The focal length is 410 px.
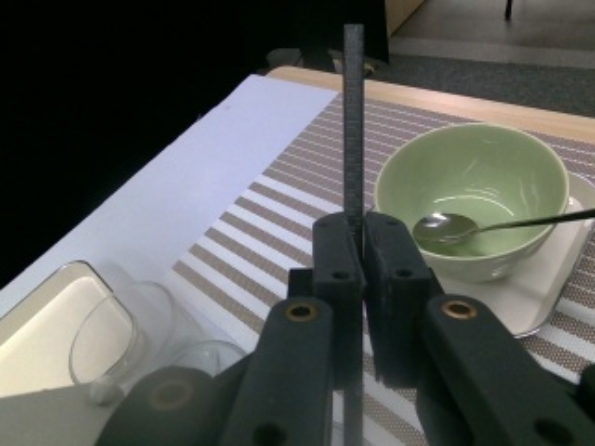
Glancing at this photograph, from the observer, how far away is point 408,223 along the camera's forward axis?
30.9 cm

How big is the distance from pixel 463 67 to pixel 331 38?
1.728 feet

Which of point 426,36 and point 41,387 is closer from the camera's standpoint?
point 41,387

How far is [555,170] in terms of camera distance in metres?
0.25

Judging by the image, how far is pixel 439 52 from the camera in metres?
1.65

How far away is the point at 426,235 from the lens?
0.978 ft

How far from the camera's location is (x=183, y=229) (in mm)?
428

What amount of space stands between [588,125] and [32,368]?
55.6 cm

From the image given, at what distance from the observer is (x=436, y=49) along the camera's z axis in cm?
168.0

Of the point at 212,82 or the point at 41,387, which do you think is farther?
the point at 212,82

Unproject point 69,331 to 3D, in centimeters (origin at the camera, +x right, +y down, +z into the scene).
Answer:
(-21.1, 10.1, 38.5)

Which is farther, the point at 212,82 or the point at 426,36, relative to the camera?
the point at 426,36

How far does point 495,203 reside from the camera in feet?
0.99

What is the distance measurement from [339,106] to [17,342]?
1.348ft

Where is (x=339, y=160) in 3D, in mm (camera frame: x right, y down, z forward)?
(44, -64, 415)

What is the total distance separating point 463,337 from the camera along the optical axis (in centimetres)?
6.2

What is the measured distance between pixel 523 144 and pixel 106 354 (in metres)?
0.32

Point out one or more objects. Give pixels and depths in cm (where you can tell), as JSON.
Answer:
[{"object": "black chopstick", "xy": [354, 121]}, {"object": "green bowl", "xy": [473, 177], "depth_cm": 30.5}]
